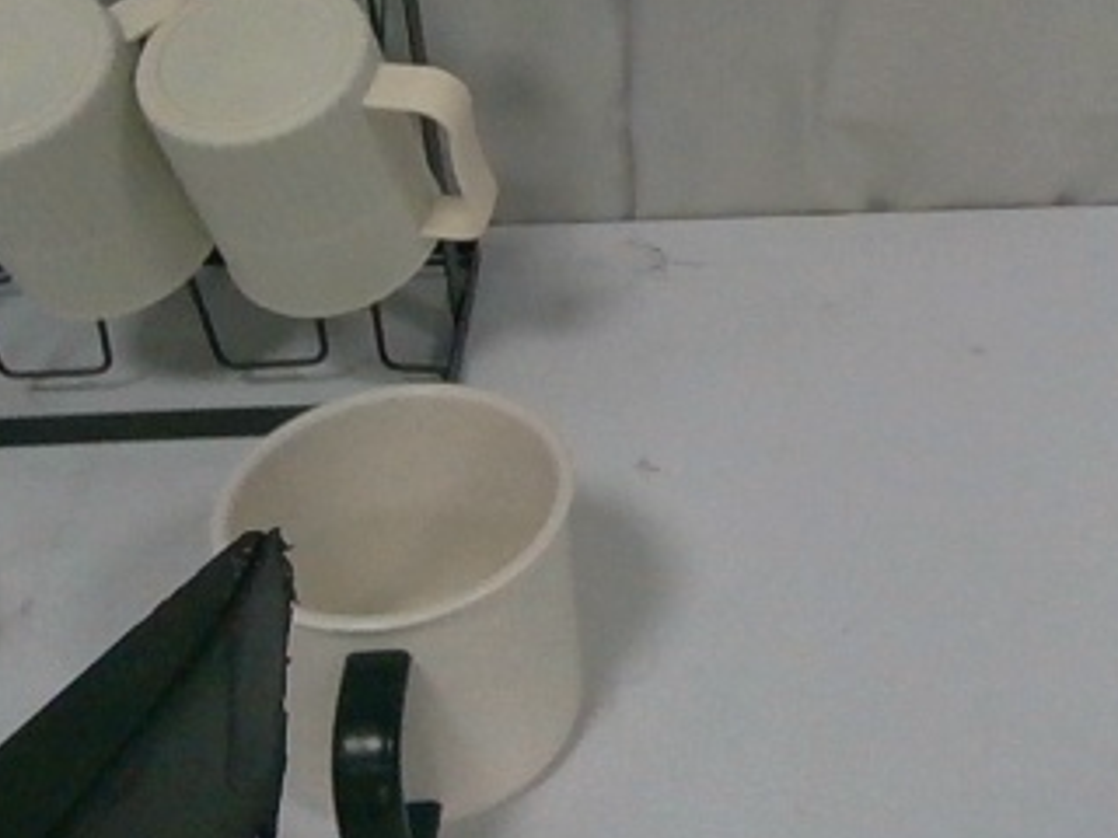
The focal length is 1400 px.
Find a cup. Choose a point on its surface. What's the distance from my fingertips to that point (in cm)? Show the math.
Where the fingertips would meet: at (798, 538), depth ≈ 10.0 cm
Cup: at (420, 497), depth ≈ 42.2 cm
Forward = object depth − fingertip depth = 42.2 − 10.0 = 32.2 cm
Right of the fingertips ≈ -8.9 cm
Down from the fingertips ≈ 6.0 cm
Straight-line distance = √(forward² + right² + down²) = √(32.2² + (-8.9)² + 6.0²) = 33.9 cm
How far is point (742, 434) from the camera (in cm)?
52.0
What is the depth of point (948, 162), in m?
0.637
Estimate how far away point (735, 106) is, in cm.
61.2
